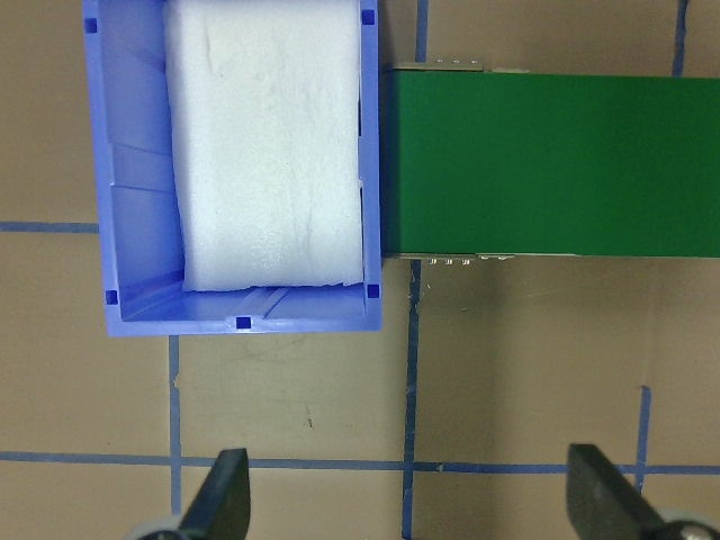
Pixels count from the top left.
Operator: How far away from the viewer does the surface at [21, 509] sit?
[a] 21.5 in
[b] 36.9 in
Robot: a
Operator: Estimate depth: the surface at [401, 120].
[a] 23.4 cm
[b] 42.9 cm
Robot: b
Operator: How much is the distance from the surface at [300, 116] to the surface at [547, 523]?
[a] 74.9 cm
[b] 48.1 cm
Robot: b
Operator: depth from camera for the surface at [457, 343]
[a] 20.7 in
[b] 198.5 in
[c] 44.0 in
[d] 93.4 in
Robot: a
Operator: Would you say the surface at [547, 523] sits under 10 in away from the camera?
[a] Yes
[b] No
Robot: b
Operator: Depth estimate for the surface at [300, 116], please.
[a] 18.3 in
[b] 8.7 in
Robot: a
